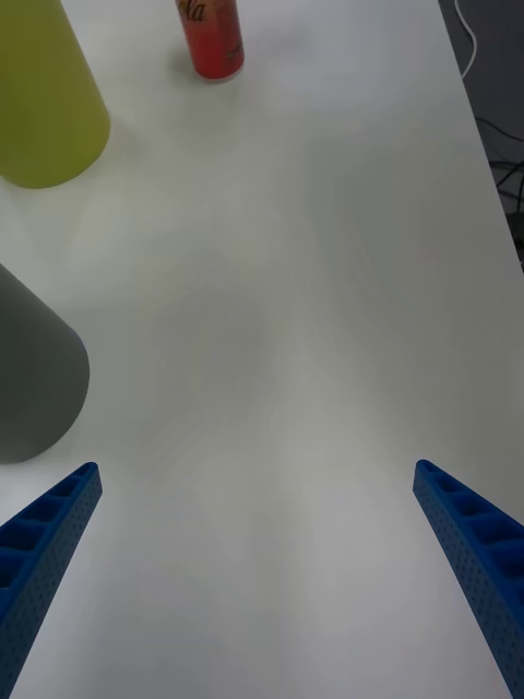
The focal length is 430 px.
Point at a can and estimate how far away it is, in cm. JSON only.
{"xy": [213, 37], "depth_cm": 46.2}
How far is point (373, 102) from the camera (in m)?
0.477
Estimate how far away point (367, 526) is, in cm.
35.0
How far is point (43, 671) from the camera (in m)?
0.357
